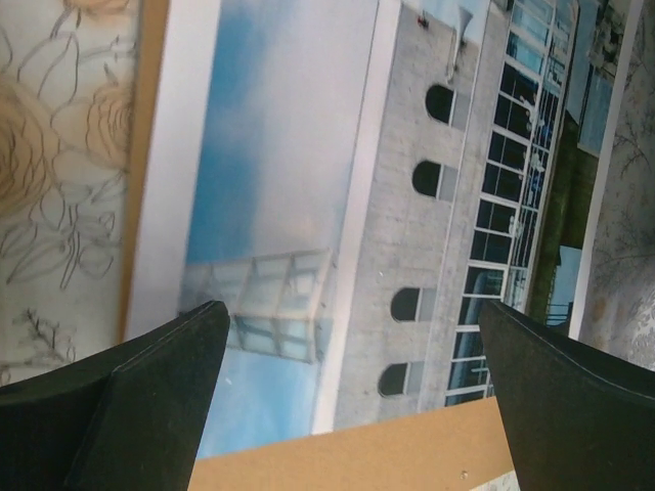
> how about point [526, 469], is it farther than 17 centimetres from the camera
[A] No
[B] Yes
A
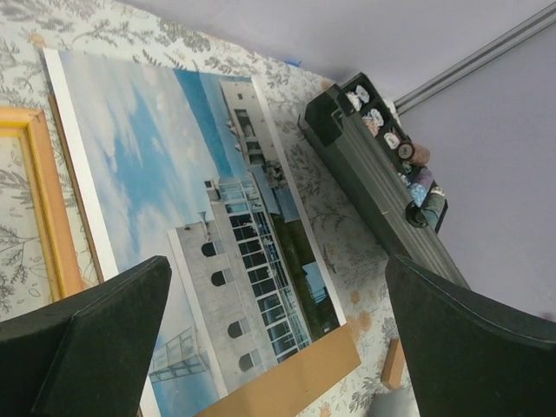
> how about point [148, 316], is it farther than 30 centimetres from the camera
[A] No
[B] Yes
A
